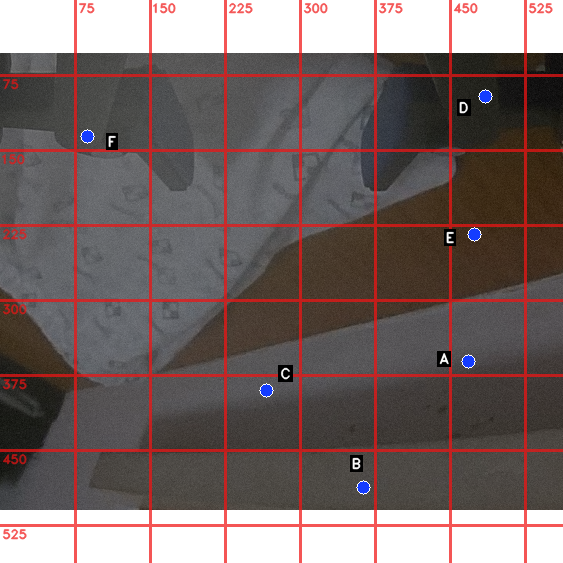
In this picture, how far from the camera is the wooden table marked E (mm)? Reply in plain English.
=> The distance between the lens and the wooden table marked E is 217mm.
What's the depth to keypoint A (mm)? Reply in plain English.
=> Keypoint A sits 236mm from the camera.
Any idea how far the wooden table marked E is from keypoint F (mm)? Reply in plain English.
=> The direct distance between the wooden table marked E and keypoint F works out to 164mm.
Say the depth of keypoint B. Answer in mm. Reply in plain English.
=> The estimated depth of keypoint B from the camera is 190mm.
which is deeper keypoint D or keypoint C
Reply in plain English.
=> When keypoint D and keypoint C are compared by camera distance, the farther is keypoint C.
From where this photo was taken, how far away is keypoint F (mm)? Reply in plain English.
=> The depth of keypoint F is 92mm.
